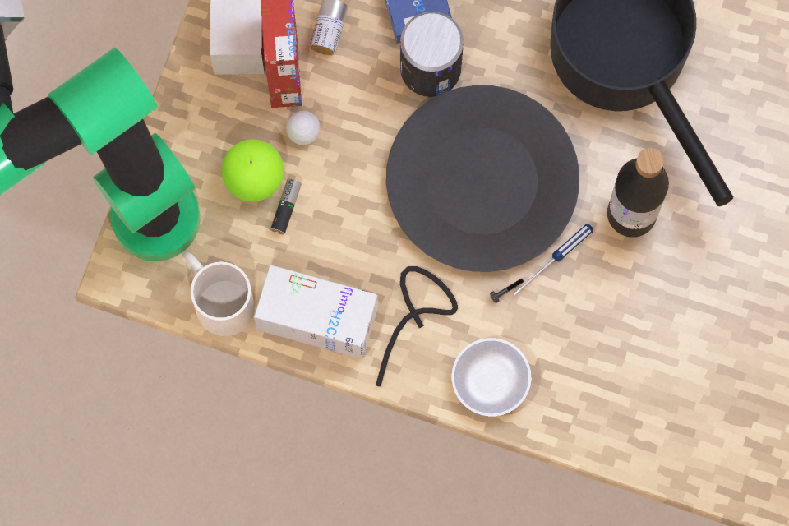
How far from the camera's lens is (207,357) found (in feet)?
12.992

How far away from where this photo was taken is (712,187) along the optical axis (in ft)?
10.073

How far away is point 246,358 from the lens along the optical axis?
3.164 metres

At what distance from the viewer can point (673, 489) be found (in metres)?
3.110

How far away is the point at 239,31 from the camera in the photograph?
3.160 m

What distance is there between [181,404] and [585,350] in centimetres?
96.7

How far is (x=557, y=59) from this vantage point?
318.0 cm

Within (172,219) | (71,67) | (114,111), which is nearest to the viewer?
(114,111)

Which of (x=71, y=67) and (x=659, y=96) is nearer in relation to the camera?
(x=659, y=96)

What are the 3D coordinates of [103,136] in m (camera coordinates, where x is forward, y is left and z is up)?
(2.809, 0.306, 0.133)

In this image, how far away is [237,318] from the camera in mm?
3083

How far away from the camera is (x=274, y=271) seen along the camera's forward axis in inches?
121.90

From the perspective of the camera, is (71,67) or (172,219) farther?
(71,67)

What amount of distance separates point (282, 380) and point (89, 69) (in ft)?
3.970

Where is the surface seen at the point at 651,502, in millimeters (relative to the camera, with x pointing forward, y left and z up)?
(3910, -377, -351)

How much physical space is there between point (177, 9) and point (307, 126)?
0.970 meters

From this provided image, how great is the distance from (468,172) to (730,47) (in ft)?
1.170
